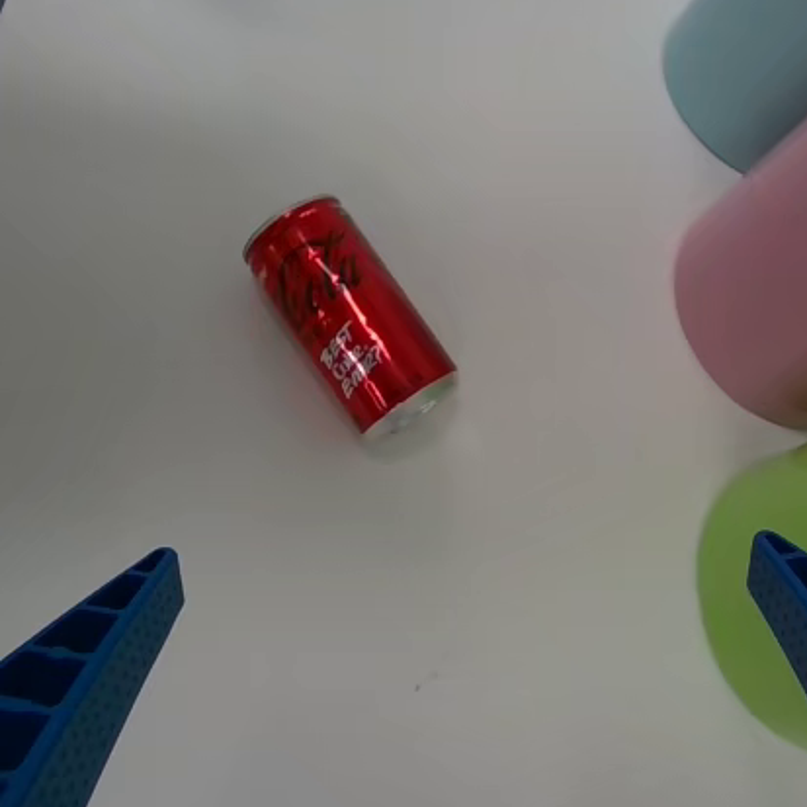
I'd like to know the width of the red can near <356, 325>. Use a full sentence.
=> The width across the red can near <356, 325> works out to 49 millimeters.
What is the length of the red can near <356, 325> at its widest or tallest, whichever is longer? Use a full sentence.
=> The real-world length of the red can near <356, 325> comes to approximately 105 millimeters.
